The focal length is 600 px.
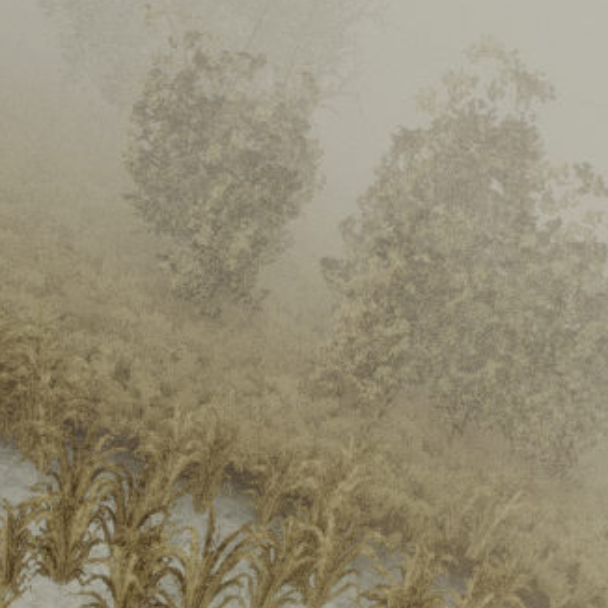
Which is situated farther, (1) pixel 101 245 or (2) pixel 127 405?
(1) pixel 101 245

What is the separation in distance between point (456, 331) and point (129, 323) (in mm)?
5947

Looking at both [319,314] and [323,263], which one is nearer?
[323,263]

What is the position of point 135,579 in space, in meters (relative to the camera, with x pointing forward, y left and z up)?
(5.39, 1.50, -2.49)

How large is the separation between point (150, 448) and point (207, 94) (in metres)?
14.6

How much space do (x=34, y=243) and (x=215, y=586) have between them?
9.64 m

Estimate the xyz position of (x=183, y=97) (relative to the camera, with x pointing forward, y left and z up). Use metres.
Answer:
(13.82, 2.29, 4.06)

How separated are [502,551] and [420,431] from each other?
285 centimetres

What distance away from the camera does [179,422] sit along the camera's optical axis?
8.35 metres

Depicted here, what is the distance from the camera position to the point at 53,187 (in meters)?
17.3

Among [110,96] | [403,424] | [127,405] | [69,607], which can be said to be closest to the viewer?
[69,607]

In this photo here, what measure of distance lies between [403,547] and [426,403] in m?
4.72

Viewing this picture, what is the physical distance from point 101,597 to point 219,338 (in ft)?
23.0

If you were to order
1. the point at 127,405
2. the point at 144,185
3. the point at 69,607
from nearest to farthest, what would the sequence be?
the point at 69,607
the point at 127,405
the point at 144,185

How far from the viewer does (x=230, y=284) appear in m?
12.5

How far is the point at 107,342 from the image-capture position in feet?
34.4

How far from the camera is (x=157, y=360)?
35.5 feet

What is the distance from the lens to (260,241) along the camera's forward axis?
12.3 metres

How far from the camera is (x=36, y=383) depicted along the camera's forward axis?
7390mm

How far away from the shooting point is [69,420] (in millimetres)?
8950

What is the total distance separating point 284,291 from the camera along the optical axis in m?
15.6

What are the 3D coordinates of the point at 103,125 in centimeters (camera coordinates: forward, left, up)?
(2784, 776, 688)
